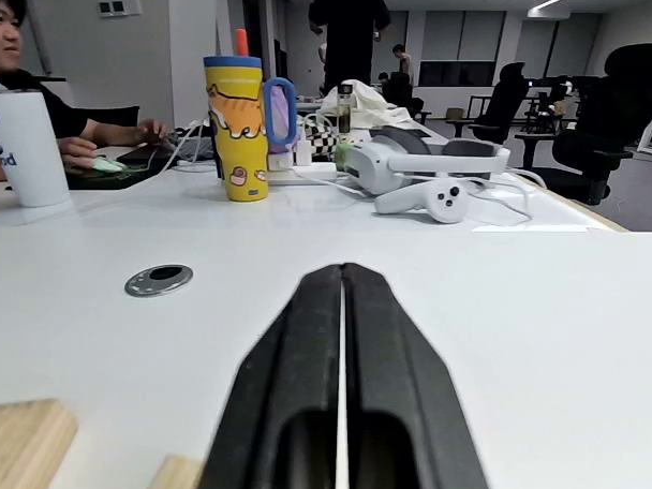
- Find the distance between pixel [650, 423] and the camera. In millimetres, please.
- Roughly 170 millimetres.
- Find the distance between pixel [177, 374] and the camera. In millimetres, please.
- Roughly 211 millimetres.
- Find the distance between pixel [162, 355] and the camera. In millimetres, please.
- Roughly 228 millimetres.
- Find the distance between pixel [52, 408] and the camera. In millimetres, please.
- Roughly 160 millimetres.
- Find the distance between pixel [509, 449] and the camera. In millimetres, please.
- Roughly 160 millimetres.
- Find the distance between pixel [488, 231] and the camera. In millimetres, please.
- Roughly 439 millimetres.
